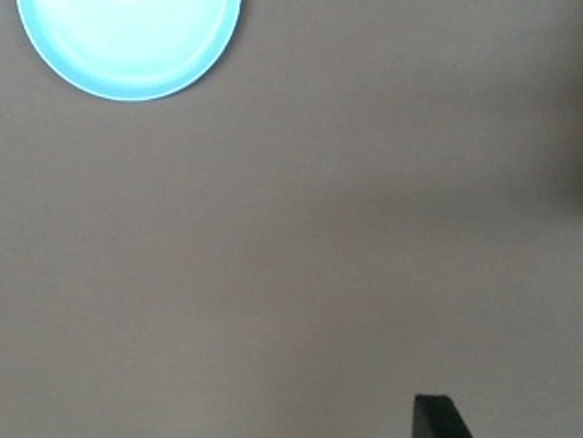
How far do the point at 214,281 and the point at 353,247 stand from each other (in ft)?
0.423

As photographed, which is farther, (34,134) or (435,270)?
(435,270)

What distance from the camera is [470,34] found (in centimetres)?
60.0

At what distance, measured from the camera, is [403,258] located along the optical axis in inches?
25.82

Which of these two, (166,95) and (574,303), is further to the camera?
(574,303)

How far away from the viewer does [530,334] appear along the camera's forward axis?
68.1 cm

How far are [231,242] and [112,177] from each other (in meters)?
0.120

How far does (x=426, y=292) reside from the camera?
666mm

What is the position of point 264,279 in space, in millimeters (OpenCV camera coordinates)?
(-25, 54, 657)

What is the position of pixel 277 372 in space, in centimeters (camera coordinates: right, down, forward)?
(-1.4, 14.2, 68.4)

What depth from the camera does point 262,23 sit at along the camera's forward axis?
591 mm

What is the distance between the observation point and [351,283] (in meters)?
0.661

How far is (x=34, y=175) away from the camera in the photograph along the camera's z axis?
623mm

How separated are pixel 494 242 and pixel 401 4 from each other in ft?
0.739

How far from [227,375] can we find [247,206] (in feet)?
0.543

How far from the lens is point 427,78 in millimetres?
610

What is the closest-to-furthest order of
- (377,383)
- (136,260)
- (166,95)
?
(166,95)
(136,260)
(377,383)

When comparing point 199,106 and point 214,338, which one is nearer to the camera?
point 199,106

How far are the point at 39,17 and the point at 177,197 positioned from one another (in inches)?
7.55

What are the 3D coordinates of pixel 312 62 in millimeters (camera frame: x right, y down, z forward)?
(17, -133, 603)

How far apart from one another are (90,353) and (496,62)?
0.449 m

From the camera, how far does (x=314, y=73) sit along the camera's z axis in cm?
60.5

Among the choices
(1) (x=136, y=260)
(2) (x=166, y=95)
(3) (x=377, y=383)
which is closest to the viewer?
(2) (x=166, y=95)
